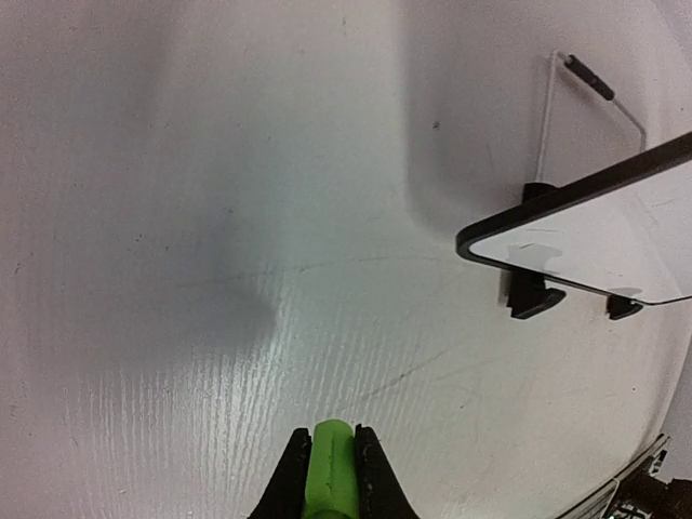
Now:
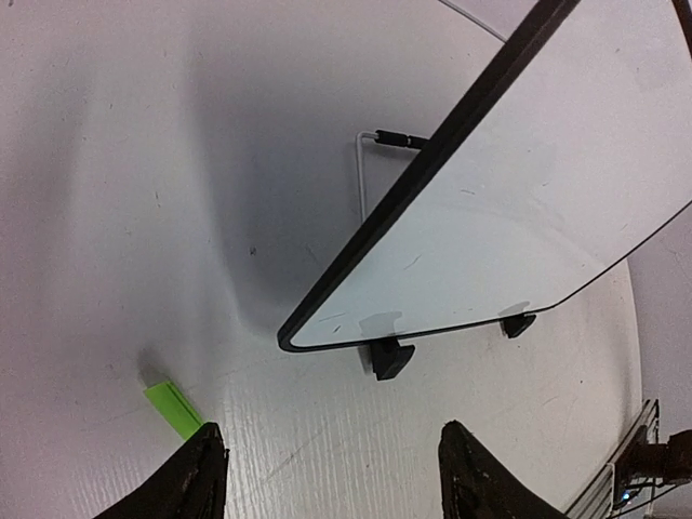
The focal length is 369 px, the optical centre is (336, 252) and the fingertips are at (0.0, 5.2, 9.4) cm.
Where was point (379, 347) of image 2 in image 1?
[527, 281]
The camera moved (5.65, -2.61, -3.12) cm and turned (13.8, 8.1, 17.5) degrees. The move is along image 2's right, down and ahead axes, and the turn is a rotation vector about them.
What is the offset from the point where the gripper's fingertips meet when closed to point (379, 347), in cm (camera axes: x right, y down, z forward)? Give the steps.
Match in image 1: (527, 281)
Lens distortion: too large to triangulate
Depth ~ 21.4 cm
Right of the camera ~ 2.6 cm
Down from the camera ~ 5.7 cm
From the fingertips = (right, down, depth) - fingertips = (2.6, 5.7, 21.4) - (0.0, 5.2, 9.4) = (2.6, 0.5, 12.0) cm
Between the fingers? no
